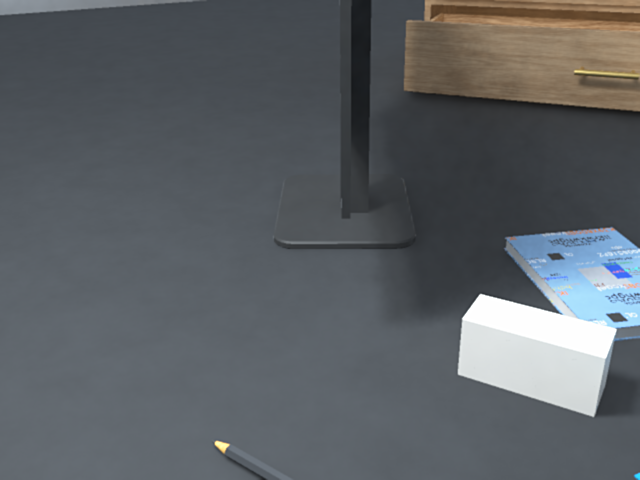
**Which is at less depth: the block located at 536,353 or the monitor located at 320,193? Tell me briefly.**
The block is closest.

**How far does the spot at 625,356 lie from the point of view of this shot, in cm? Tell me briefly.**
Its depth is about 63.5 centimeters.

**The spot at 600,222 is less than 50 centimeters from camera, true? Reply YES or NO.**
NO

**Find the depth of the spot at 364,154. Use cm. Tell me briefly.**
Close to 86.4 centimeters.

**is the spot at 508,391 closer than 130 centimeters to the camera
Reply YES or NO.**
YES

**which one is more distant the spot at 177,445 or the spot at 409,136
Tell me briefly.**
It's the spot at 409,136.

